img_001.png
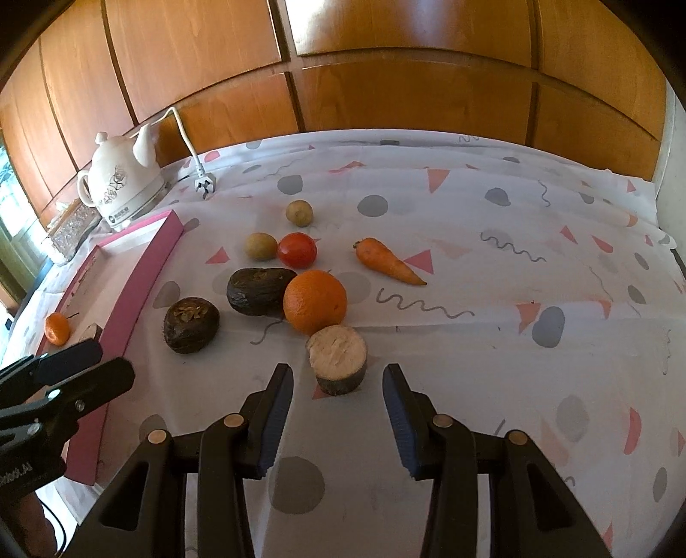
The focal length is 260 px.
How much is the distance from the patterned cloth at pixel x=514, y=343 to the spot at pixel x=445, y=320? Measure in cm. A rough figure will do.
5 cm

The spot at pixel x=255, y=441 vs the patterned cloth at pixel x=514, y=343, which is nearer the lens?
the spot at pixel x=255, y=441

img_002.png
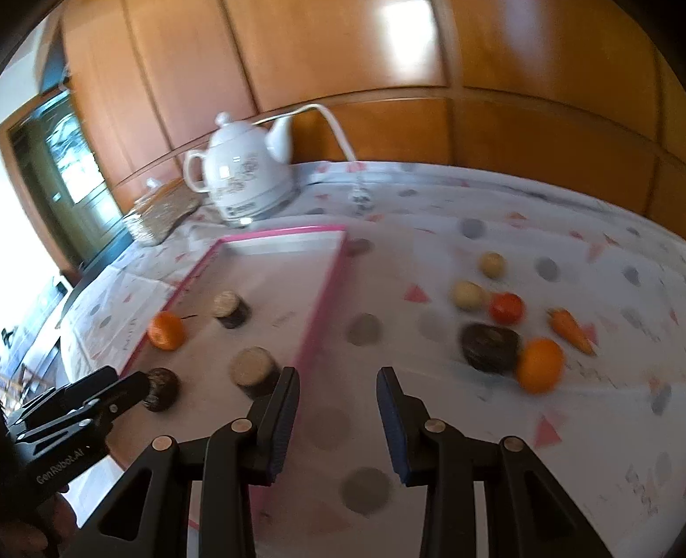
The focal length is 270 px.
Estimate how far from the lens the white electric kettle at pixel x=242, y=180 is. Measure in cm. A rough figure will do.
38 cm

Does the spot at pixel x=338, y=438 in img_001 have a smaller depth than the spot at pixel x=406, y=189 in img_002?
yep

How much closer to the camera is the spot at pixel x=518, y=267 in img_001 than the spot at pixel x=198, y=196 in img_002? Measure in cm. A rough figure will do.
42 cm

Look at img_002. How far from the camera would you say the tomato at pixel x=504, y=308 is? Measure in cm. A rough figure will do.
19 cm

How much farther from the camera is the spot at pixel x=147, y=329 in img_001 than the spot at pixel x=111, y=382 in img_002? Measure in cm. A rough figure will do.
4 cm

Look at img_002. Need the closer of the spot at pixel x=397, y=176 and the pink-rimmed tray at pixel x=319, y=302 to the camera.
the pink-rimmed tray at pixel x=319, y=302

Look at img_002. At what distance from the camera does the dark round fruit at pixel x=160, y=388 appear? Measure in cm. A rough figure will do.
18 cm

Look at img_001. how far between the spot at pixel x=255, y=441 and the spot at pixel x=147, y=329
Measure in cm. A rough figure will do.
18 cm

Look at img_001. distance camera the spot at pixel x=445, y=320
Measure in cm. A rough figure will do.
16 cm

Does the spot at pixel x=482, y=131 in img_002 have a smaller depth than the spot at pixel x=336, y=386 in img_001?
nope

